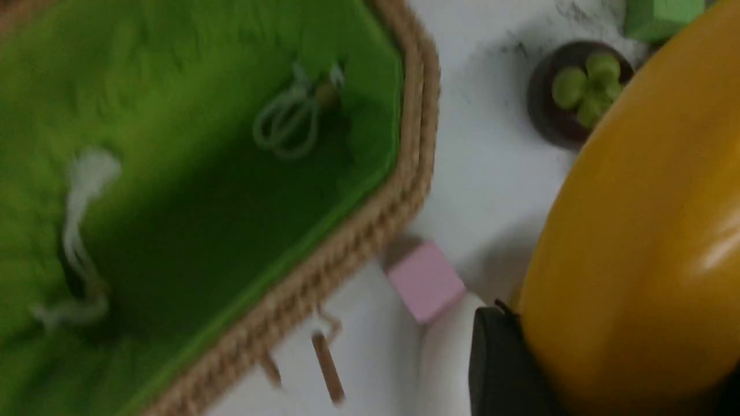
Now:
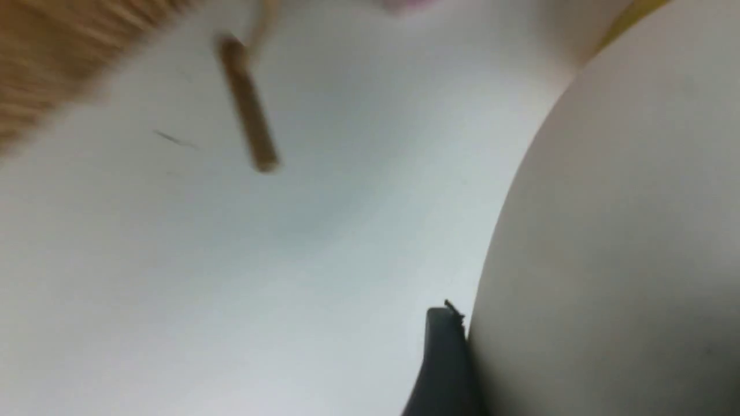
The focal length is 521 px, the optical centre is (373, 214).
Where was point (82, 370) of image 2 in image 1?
out of view
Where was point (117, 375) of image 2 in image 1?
out of view
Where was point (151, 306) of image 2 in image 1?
out of view
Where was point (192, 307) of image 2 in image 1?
out of view
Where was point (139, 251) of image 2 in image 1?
out of view
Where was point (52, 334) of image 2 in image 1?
out of view
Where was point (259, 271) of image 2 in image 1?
out of view
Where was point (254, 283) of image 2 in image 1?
out of view
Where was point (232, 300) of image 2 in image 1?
out of view
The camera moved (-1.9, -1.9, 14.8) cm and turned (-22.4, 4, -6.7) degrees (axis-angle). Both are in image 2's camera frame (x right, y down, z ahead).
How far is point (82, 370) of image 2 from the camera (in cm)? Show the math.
Match in image 1: out of view, so can't triangulate
Depth ≈ 22.5 cm
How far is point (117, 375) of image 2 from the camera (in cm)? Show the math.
Match in image 1: out of view, so can't triangulate
Depth ≈ 22.8 cm
